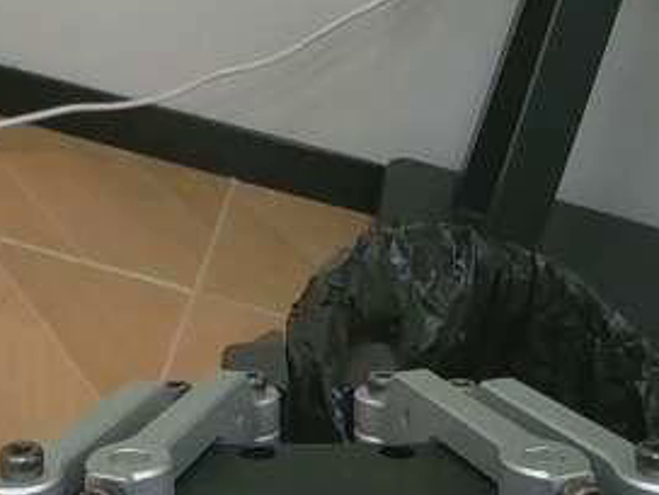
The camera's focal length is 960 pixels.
depth to pixel (299,69) = 1.01m
depth of pixel (250,32) = 0.99m
Distance (pixel (299,69), pixel (267,86)) = 0.04m
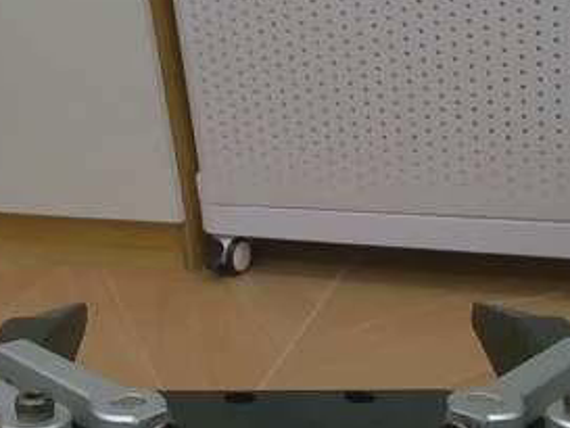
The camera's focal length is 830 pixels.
depth to pixel (410,88) = 0.91m
depth of pixel (128,257) = 1.18m
Distance (pixel (399,322), pixel (176,201)) = 0.33m
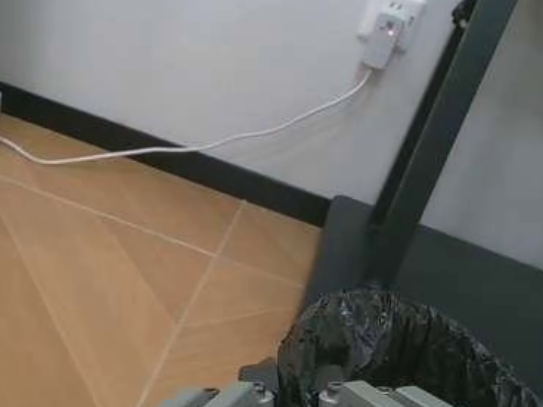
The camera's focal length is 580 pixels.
depth to pixel (478,61) = 0.72m
depth of pixel (325,5) = 0.99m
Distance (pixel (180,241), pixel (109,103)) = 0.35m
